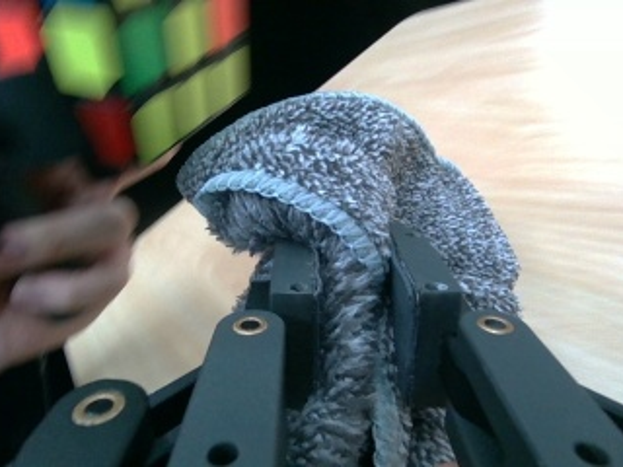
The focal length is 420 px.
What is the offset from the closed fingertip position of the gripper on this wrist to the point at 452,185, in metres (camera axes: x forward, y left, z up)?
(0.056, -0.047, 0.025)

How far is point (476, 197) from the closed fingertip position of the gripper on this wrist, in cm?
8.4

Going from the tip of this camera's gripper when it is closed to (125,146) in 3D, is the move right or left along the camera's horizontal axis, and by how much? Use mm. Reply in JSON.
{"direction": "left", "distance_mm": 55}

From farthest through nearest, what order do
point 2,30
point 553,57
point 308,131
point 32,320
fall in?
point 553,57 → point 32,320 → point 308,131 → point 2,30

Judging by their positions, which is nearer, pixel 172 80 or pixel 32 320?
pixel 172 80

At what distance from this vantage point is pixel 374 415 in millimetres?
84

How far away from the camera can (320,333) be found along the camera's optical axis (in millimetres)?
86

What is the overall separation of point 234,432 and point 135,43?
0.276 ft

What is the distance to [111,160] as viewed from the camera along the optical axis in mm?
106

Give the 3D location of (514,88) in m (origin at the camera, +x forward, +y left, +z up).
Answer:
(0.317, -0.153, 0.109)

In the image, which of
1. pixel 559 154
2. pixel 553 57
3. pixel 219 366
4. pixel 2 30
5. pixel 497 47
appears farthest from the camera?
pixel 497 47

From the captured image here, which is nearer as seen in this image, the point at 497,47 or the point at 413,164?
the point at 413,164

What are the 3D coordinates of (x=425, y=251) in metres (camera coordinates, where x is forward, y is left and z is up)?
(0.088, -0.024, -0.004)

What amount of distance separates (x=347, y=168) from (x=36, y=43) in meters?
0.072

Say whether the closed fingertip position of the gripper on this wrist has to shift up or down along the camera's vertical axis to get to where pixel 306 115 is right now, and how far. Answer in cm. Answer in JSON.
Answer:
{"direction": "up", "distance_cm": 4.0}

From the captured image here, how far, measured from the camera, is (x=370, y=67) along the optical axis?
523 millimetres

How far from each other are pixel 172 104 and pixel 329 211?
5.0 cm

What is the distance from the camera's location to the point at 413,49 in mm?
496

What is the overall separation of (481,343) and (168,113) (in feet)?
0.290

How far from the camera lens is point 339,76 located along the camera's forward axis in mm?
554

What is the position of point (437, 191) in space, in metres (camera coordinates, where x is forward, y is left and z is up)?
(0.163, -0.048, 0.016)

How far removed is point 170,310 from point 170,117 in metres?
0.237

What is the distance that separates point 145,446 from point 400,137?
112 mm

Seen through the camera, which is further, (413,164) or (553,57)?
(553,57)

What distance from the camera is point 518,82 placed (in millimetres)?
320

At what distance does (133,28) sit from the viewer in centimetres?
9.2

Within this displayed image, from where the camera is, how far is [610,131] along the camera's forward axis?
0.232m
